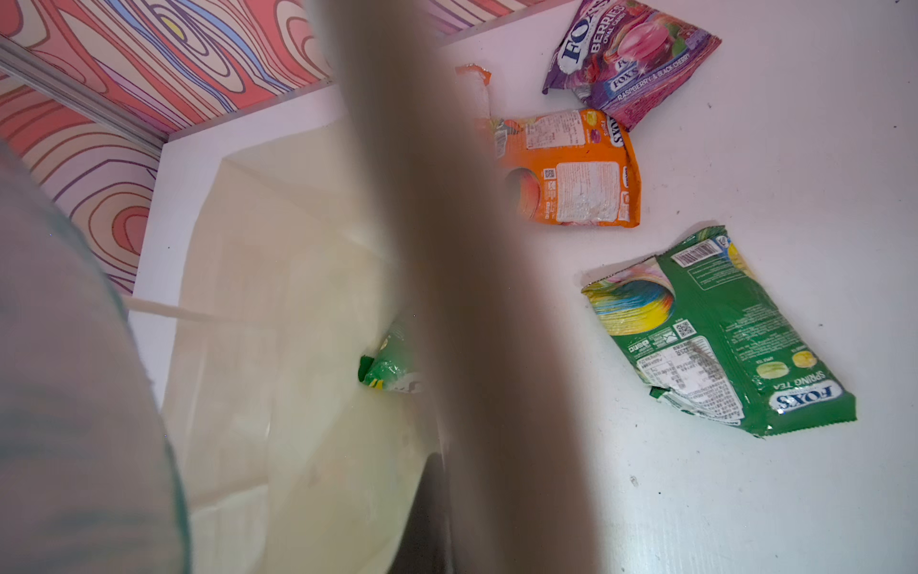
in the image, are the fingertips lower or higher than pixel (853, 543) The fingertips are higher in the image.
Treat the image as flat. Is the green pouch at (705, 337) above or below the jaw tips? In the image, the green pouch at (705, 337) is above the jaw tips.
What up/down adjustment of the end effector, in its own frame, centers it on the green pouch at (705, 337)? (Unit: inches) It's 2.5 inches down in the gripper's frame.
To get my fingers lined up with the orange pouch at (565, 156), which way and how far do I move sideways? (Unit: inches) Around 5.2 inches right.
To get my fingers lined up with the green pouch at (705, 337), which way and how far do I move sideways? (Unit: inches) Around 8.6 inches right.
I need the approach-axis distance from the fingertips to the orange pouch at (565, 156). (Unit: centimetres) About 28.9 centimetres.
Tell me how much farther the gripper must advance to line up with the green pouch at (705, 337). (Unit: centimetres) Approx. 15.0 centimetres.
